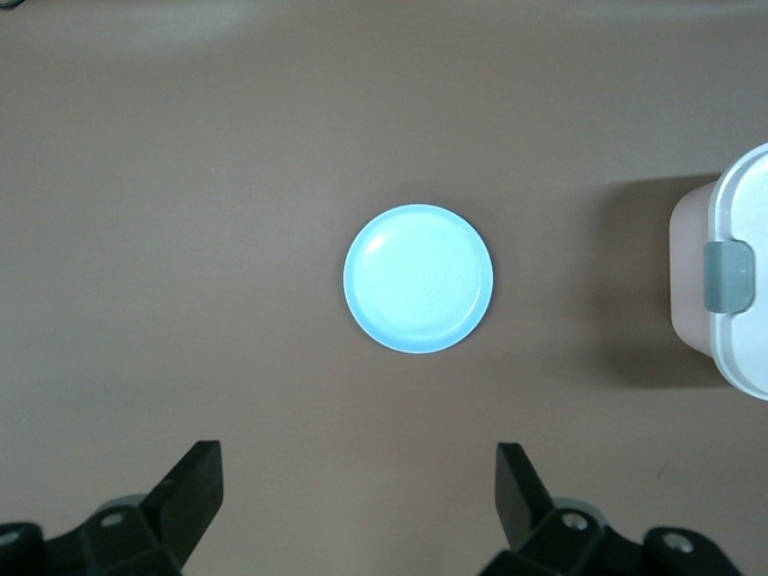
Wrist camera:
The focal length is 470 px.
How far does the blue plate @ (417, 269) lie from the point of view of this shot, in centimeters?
59.0
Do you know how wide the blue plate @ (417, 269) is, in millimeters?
186
